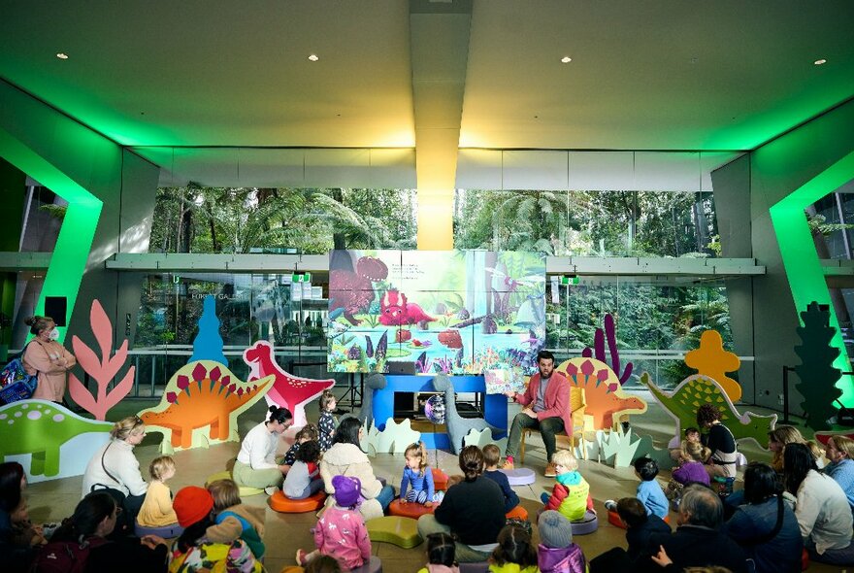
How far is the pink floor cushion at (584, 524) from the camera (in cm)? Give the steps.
Edge pixels: (571, 522), (598, 522)
Physical span ≈ 23.5 cm
Span in the image = 598 - 571 = 27 px
Focal length ≈ 620 px
Depth = focal length · physical span / span in the image = 620 · 23.5 / 27 = 539.6 cm
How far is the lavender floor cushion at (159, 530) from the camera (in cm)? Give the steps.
Edge pixels: (134, 531), (182, 530)
Physical span ≈ 37.9 cm
Span in the image = √((182 - 134)² + (531 - 530)²) = 48 px
Depth = focal length · physical span / span in the image = 620 · 37.9 / 48 = 489.5 cm
